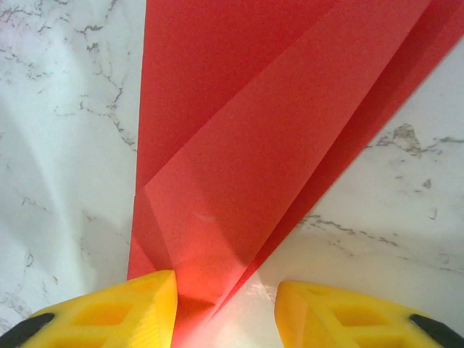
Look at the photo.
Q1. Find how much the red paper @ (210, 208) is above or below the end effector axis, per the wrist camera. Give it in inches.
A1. Up: 1.1in

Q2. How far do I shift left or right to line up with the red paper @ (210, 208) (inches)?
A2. Left: 0.3in

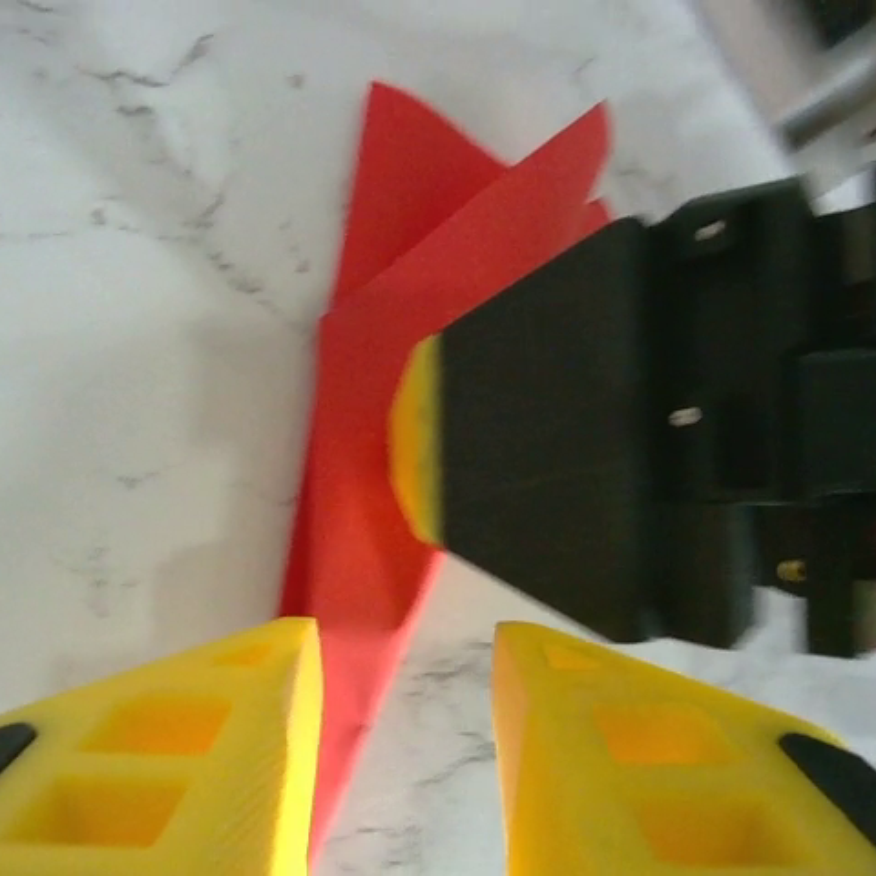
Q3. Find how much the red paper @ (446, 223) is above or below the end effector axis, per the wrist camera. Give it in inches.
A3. Up: 1.2in

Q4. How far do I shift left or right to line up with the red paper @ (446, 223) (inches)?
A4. Right: 0.3in

